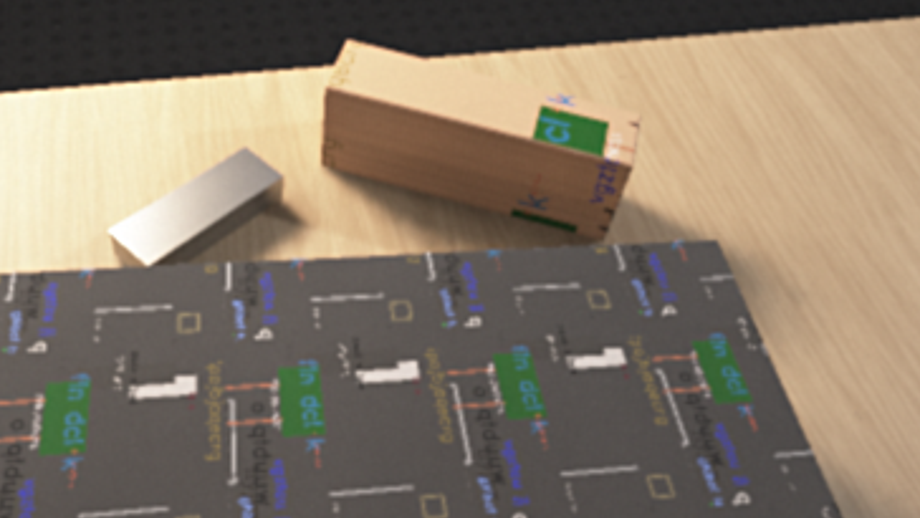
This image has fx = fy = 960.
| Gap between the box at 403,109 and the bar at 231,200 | 2.6 centimeters |
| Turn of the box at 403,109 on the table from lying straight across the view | 13° |
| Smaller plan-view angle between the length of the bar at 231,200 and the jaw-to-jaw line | 48° |
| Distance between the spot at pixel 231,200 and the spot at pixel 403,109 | 7.8 centimeters |
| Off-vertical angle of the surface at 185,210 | 90° |
